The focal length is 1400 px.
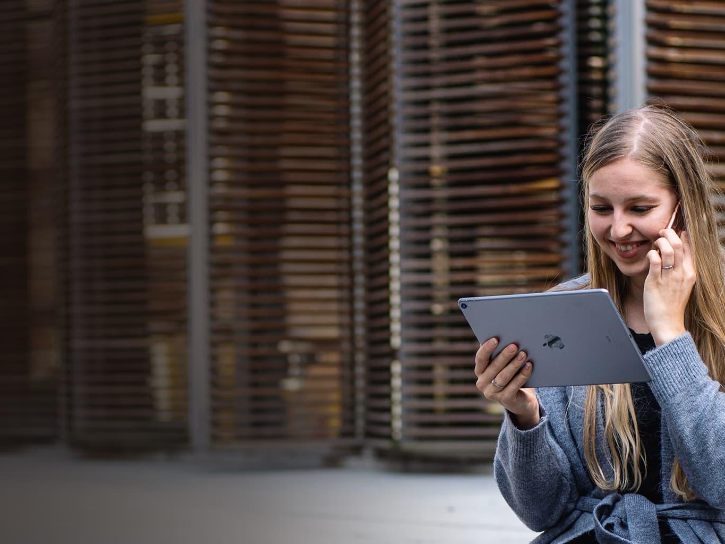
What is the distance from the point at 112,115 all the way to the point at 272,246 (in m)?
2.27

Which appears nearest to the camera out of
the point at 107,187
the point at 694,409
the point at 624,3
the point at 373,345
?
the point at 694,409

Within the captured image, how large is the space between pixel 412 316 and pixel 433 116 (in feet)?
5.01

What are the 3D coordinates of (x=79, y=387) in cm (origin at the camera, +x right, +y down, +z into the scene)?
(-269, 109, 1338)

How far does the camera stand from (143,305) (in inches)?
518

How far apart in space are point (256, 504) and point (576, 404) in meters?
6.72

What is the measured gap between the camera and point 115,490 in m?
10.3

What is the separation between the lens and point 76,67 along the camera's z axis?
13.4 meters

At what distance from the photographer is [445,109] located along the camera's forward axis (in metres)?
10.4

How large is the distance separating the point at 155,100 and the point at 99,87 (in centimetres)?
64

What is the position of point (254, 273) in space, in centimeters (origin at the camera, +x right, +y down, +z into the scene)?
(-95, 1, 1228)

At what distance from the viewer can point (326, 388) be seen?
12.1 meters

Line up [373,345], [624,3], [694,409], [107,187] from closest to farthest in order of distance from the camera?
[694,409]
[624,3]
[373,345]
[107,187]

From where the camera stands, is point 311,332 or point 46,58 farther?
point 46,58

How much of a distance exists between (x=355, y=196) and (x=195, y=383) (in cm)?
223

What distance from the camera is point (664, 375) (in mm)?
2281

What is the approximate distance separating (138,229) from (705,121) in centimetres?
599

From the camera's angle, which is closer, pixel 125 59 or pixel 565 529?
pixel 565 529

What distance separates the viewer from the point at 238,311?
40.6 feet

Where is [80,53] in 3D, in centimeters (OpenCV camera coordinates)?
(-269, -208, 1341)

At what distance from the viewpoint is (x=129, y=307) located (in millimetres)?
13195

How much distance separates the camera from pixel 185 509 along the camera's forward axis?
8.84 meters

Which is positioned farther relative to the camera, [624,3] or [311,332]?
[311,332]
